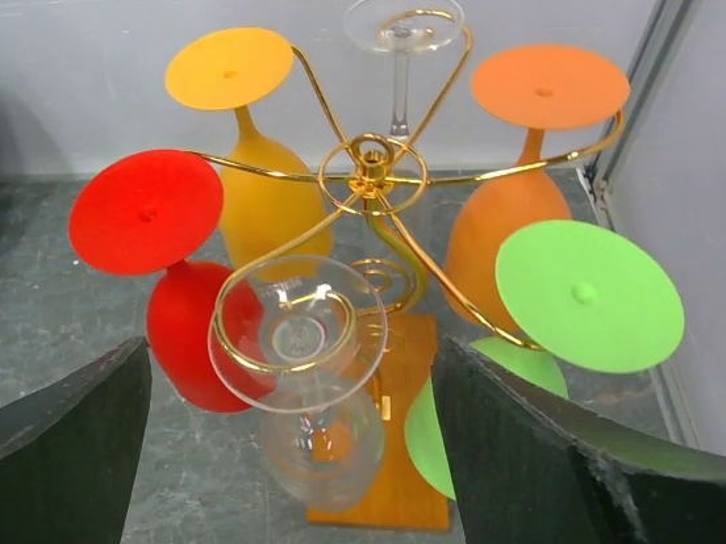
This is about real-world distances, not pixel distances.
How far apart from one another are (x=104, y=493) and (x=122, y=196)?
0.190m

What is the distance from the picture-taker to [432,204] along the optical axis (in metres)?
0.731

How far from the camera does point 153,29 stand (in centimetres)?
63.5

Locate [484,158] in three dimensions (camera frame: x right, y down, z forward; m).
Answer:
(0.158, -0.150, 0.780)

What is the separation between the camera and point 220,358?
0.221m

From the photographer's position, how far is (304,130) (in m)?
0.749

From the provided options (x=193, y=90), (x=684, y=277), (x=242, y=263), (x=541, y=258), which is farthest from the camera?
(x=684, y=277)

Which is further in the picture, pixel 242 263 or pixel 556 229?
pixel 242 263

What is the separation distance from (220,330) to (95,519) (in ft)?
0.408

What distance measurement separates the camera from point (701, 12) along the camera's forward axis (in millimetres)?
592

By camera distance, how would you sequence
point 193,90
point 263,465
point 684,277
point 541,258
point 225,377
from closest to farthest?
point 225,377 → point 541,258 → point 193,90 → point 263,465 → point 684,277

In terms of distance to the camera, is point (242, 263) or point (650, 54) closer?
point (242, 263)

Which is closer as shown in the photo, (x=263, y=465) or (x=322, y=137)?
(x=263, y=465)

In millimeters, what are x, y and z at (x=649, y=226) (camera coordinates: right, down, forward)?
(317, -50, 677)

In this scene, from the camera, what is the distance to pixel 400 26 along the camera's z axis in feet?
1.123

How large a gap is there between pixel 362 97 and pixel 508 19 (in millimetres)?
183

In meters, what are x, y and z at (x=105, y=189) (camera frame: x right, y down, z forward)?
(-0.126, -0.040, 0.266)

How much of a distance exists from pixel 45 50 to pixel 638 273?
2.271 feet

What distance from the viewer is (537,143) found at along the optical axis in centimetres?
32.7

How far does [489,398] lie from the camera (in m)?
0.108

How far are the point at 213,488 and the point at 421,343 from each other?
24.5 cm

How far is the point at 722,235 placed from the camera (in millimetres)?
552

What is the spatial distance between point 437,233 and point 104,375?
0.611 meters
